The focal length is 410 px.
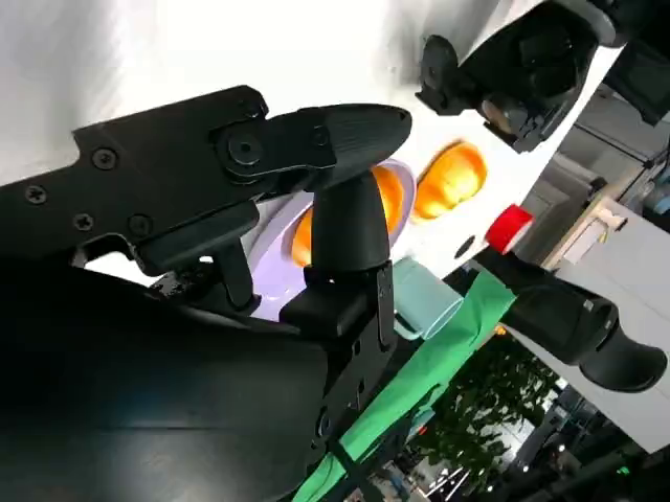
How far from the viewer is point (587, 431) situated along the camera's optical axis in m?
4.05

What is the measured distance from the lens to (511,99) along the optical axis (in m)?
0.25

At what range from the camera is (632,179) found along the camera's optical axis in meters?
2.22

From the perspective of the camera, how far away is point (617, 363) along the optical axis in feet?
4.65

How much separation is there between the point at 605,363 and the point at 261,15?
166.0cm

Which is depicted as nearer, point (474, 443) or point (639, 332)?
point (639, 332)

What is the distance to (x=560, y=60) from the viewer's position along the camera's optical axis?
0.838ft

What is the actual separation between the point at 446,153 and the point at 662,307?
245.0cm

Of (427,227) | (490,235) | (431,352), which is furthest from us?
(431,352)

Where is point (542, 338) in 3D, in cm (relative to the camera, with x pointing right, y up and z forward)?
(73.1, -29.5, 143.8)

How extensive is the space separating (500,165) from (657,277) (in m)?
2.17

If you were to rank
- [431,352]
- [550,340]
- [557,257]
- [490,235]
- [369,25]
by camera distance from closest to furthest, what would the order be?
[369,25]
[490,235]
[431,352]
[550,340]
[557,257]

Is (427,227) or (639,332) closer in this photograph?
(427,227)

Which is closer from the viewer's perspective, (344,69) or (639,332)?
(344,69)

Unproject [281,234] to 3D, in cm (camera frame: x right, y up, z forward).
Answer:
(-3.9, 1.4, 29.5)

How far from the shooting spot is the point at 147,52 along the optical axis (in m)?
0.17

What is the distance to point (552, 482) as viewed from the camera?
161.96 inches

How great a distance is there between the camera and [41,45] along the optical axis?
14.4 cm

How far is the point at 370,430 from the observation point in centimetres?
90.7

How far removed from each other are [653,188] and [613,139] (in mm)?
346

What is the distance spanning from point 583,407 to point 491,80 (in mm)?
4795

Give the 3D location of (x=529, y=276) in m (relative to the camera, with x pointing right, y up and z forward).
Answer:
(0.722, -0.081, 1.522)

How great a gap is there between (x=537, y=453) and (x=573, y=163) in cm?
332.6
